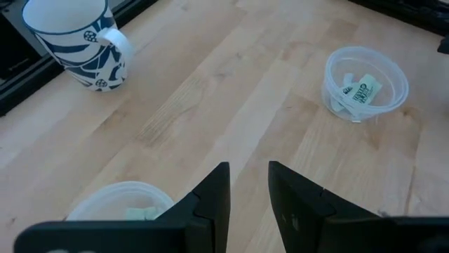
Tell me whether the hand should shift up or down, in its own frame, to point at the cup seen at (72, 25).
up
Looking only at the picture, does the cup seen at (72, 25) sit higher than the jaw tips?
yes
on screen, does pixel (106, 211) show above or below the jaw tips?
below
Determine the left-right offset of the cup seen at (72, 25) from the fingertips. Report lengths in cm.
left 17.2
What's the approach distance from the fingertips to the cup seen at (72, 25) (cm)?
16.2
